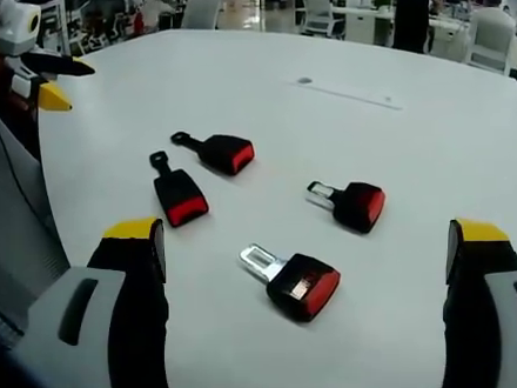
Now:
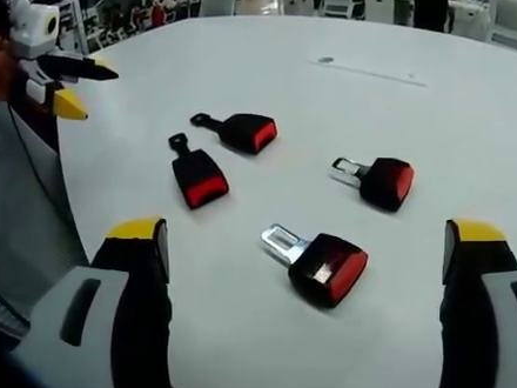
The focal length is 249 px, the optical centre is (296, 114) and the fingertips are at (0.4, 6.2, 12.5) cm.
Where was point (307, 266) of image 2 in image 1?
[284, 284]
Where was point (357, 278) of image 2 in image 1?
[331, 295]
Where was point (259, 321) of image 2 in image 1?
[240, 333]
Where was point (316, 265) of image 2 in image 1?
[292, 282]
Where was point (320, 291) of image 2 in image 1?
[296, 306]
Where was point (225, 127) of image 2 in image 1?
[204, 147]
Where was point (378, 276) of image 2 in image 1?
[351, 294]
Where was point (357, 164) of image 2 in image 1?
[331, 187]
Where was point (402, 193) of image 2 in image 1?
[373, 216]
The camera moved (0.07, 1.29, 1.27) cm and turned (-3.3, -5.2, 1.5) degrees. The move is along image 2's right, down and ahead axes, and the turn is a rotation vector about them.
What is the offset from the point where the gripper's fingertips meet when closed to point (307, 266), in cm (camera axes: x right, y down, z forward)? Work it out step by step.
Match in image 1: (284, 284)
Lens distortion: too large to triangulate
Estimated depth ≈ 15.6 cm
Right of the camera ≈ 0.8 cm
Down from the camera ≈ 11.1 cm
Offset = (right, down, depth) - fingertips = (0.8, 11.1, 15.6) - (0.4, 6.2, 12.5) = (0.4, 4.9, 3.1) cm
Would closing now pinch that exact spot? no
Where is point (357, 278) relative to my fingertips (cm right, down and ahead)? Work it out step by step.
Match in image 1: (331, 295)
Lens distortion: too large to triangulate
Estimated depth ≈ 16.0 cm
Right of the camera ≈ 4.8 cm
Down from the camera ≈ 12.9 cm
Offset = (right, down, depth) - fingertips = (4.8, 12.9, 16.0) - (0.4, 6.2, 12.5) = (4.4, 6.7, 3.5) cm
Would closing now pinch that exact spot? no
